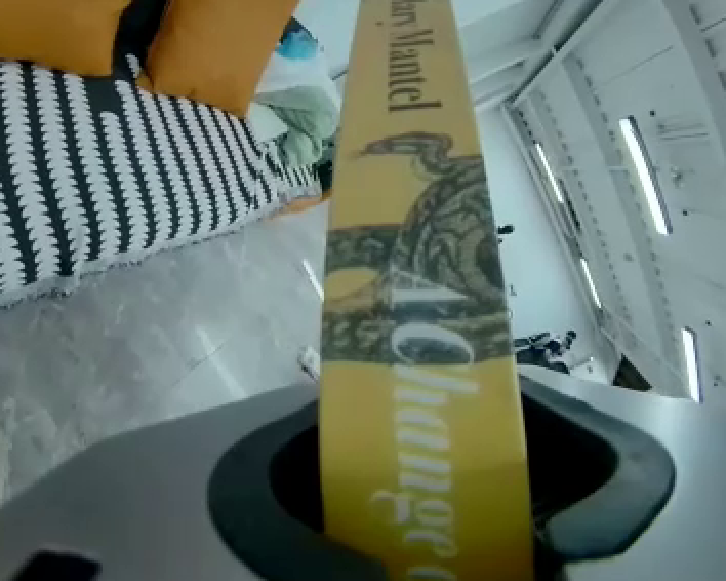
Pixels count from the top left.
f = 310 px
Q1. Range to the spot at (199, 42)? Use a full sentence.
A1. The distance from the camera to the spot at (199, 42) is 56.3 centimeters.

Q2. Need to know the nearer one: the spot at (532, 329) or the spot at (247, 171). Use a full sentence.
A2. Out of the spot at (532, 329) and the spot at (247, 171), closest to the camera is the spot at (247, 171).

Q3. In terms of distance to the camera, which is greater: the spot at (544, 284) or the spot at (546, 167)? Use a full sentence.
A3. Depth comparison of the spot at (544, 284) and the spot at (546, 167): the farther is the spot at (544, 284).

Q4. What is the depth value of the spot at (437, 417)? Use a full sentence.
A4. From the viewpoint of this photo, the spot at (437, 417) is 7.2 centimeters away.

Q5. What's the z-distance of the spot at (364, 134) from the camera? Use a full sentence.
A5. From the lens, the spot at (364, 134) is about 9.0 centimeters away.

